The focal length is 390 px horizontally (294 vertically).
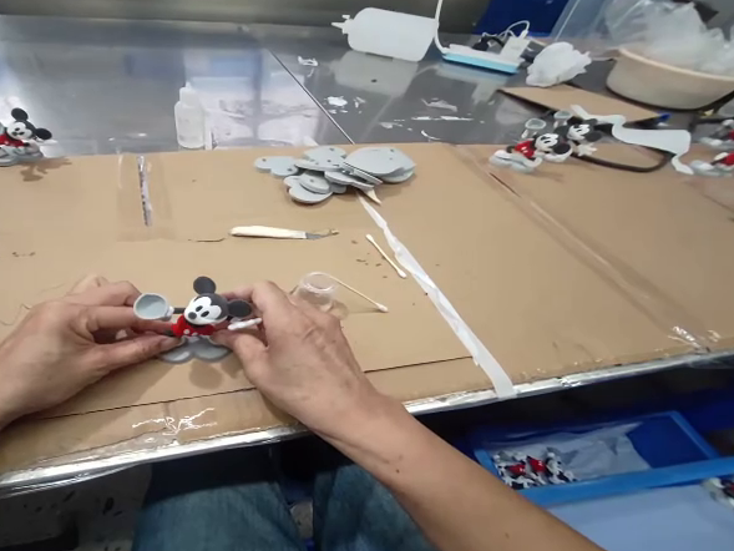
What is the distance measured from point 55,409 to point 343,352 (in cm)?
18.7

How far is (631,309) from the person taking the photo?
433mm

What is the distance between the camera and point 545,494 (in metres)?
0.591

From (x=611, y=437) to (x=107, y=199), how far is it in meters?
1.015

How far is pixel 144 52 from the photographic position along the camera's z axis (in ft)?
3.201

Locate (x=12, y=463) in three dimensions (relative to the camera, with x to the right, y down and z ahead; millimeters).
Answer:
(-199, 144, 173)

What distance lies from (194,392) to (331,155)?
1.311 feet

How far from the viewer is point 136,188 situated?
370 millimetres

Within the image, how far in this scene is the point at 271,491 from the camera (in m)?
0.400

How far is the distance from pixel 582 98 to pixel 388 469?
0.918 m

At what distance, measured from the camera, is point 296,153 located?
0.487m

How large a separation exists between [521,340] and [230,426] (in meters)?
0.244

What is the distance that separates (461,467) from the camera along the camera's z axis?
219 mm

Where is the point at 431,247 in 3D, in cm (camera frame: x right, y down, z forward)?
(5.7, -3.6, 41.7)

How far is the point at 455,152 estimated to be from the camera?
1.968 feet

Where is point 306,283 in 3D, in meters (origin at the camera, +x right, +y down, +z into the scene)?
(-0.046, 0.008, 0.290)

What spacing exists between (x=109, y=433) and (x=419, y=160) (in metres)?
0.528

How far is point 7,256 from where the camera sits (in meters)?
0.260
